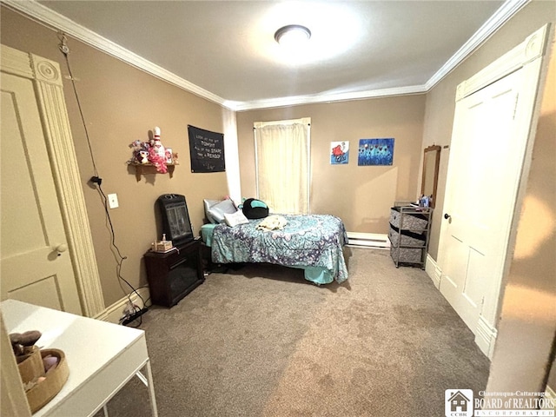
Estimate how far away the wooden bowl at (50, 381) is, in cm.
65.0
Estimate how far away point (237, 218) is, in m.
3.224
